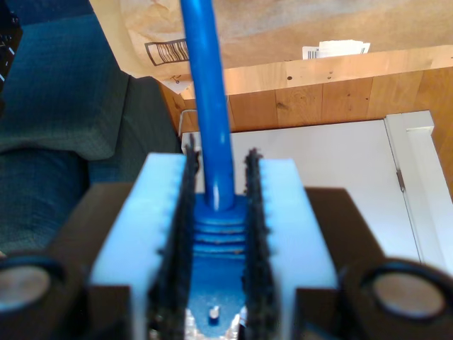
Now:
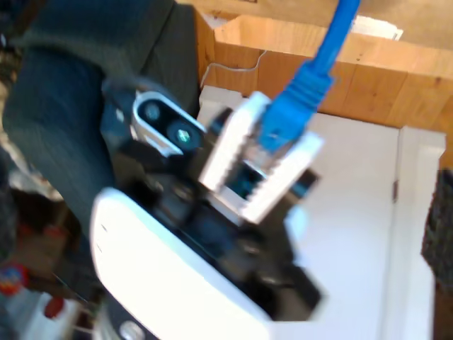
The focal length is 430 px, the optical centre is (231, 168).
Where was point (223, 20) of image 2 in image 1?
[186, 82]
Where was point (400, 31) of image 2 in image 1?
[367, 44]
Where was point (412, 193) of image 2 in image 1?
[415, 177]
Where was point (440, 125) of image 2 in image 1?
[421, 103]
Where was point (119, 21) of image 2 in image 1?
[82, 102]
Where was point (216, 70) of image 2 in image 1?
[190, 115]
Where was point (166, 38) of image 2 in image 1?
[133, 102]
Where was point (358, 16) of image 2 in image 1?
[321, 42]
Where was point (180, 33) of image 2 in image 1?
[144, 93]
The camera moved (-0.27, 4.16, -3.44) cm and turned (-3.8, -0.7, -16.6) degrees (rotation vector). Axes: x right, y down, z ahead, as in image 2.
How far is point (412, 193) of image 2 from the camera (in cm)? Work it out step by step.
Same point in image 1: (415, 177)
Lens distortion: small
With the camera's turn undone = (415, 177) rotated by (3.8, 0.7, 16.6) degrees = (414, 202)
Disparity in y = 202 - 193 = 9 px, too small to triangulate
Depth ≈ 196.9 cm
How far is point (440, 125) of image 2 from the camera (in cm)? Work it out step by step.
Same point in image 1: (421, 103)
Lens distortion: small
With the camera's turn undone = (421, 103) rotated by (3.8, 0.7, 16.6) degrees = (444, 132)
Disparity in y = 132 - 125 = 7 px, too small to triangulate
Depth ≈ 208.9 cm
